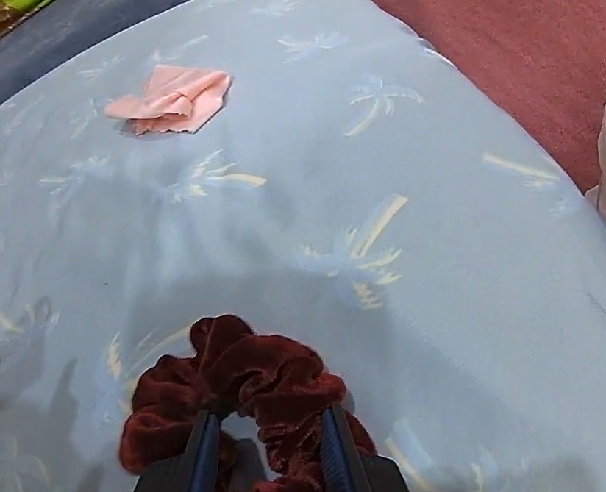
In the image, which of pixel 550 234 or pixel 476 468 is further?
pixel 550 234

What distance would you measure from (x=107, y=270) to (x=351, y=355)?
12.0 centimetres

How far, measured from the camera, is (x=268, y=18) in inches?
12.51

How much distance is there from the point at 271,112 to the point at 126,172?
3.37 inches

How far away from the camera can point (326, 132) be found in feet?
0.697

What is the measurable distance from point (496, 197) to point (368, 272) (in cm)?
6.0

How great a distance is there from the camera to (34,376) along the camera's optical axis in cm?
17.0

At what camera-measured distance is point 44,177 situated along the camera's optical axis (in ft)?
0.881

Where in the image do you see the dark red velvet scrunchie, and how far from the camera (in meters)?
[241,379], 0.125 meters

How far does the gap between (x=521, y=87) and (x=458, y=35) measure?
8.4 cm

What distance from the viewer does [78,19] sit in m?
0.580

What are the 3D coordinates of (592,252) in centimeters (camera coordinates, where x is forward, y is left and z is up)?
(14.1, -10.4, 0.2)

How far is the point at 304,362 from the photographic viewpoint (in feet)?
0.415

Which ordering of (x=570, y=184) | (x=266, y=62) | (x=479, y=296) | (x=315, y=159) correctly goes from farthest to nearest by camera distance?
(x=266, y=62) → (x=315, y=159) → (x=570, y=184) → (x=479, y=296)

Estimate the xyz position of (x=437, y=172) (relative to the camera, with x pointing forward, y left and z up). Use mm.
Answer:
(180, -55, 31)

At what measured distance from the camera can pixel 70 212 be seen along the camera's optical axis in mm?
233

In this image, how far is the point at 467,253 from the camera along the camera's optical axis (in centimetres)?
15.4

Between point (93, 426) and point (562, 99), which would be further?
point (562, 99)

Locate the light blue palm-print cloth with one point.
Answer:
(341, 278)
